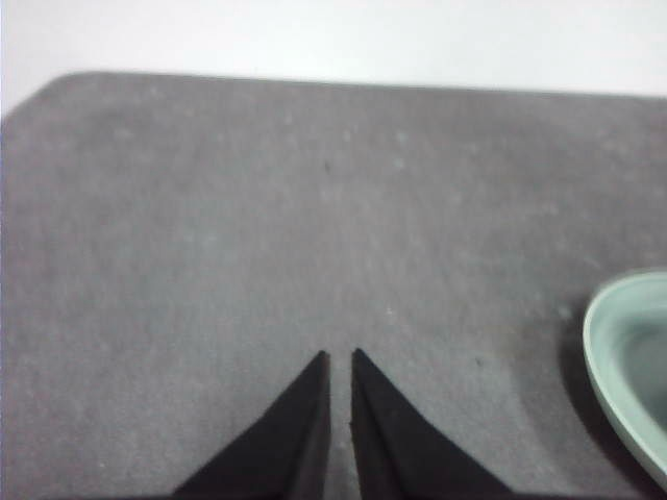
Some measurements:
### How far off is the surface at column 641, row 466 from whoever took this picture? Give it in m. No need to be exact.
0.23 m.

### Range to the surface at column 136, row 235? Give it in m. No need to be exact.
0.36 m.

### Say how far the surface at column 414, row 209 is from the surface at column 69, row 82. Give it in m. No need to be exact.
0.51 m.

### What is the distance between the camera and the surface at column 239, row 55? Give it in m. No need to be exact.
0.67 m.

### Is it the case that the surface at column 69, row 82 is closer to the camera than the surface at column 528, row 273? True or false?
False.

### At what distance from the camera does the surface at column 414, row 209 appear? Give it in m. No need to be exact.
0.42 m.

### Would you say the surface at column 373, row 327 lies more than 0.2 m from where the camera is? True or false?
True.

